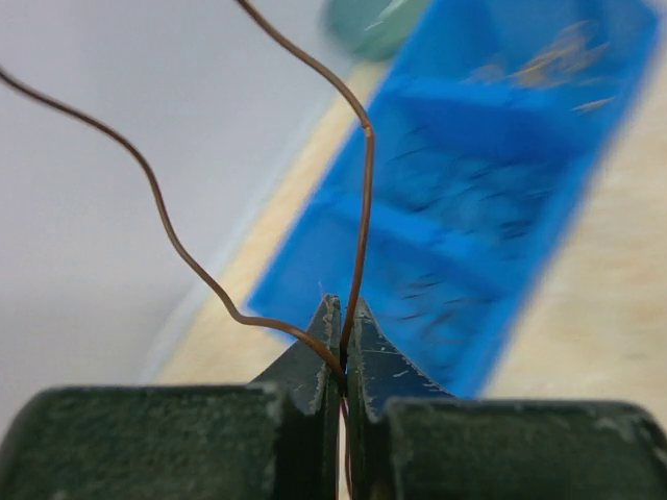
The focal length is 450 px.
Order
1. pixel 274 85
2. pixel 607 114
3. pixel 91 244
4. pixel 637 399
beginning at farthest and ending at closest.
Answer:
1. pixel 274 85
2. pixel 91 244
3. pixel 607 114
4. pixel 637 399

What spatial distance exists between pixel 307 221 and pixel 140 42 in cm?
32.0

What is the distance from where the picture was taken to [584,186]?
0.410 meters

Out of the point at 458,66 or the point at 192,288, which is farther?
the point at 192,288

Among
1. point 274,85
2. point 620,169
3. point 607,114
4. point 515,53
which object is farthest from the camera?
point 274,85

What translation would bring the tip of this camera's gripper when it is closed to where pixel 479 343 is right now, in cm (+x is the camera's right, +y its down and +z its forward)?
(12.4, 6.2, 24.0)

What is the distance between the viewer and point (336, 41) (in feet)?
2.454

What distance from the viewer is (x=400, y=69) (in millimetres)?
513

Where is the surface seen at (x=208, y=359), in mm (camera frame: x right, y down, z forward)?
(-179, 158, 651)

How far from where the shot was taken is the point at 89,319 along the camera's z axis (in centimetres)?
64.2

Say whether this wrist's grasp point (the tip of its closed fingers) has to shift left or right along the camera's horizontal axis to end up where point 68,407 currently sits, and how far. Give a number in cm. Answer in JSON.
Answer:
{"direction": "left", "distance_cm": 2.4}

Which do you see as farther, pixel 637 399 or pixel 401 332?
pixel 401 332

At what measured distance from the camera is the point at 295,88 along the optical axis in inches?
28.76

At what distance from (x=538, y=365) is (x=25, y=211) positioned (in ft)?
1.957

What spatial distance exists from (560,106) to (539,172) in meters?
0.099

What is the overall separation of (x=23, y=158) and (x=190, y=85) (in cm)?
22.4

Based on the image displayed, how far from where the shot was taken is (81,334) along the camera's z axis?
0.641m

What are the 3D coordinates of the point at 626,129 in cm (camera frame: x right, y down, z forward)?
(30.0, -12.3, 44.7)

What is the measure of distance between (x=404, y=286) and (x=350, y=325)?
1.338 feet

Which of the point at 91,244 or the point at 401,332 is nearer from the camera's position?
the point at 401,332

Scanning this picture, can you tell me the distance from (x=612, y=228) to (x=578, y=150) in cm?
8.1

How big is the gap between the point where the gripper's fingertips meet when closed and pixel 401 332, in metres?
0.358

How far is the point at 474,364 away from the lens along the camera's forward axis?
0.384 m

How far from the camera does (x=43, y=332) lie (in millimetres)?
607

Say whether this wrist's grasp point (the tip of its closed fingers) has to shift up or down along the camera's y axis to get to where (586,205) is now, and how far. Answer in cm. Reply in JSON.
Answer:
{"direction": "up", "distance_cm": 6.3}

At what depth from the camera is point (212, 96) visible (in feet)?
2.128

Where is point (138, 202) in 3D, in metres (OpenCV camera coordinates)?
(-0.272, -0.066, 0.633)
